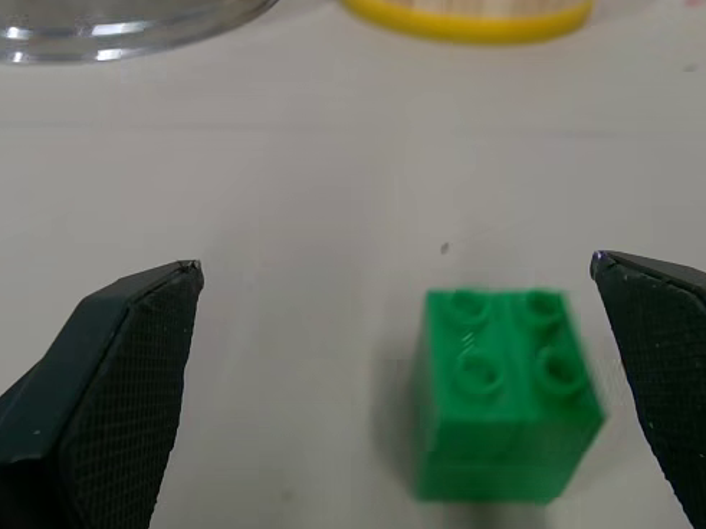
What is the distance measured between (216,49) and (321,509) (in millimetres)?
249

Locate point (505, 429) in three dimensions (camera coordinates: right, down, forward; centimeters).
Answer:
(2.8, 3.0, 10.5)

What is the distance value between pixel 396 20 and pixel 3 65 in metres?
0.204

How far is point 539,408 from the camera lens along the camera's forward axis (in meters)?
0.104

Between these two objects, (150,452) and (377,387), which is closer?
(150,452)

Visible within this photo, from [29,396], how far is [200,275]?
1.80 inches

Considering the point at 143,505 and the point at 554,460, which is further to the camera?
the point at 554,460

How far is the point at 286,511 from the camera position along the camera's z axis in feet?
0.410

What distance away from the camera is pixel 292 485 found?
129 millimetres

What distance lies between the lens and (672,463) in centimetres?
7.9

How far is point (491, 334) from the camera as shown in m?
0.115

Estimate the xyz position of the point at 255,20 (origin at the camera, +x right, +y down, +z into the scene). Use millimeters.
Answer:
(-56, -141, 322)

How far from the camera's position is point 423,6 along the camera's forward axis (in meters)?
0.291

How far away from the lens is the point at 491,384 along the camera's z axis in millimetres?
106

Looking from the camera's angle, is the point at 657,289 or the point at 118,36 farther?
the point at 118,36

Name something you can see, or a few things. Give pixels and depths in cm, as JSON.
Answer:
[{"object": "green cube", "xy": [508, 393], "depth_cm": 10.6}]

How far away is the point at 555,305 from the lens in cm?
11.7

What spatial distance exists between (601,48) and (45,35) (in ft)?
0.951
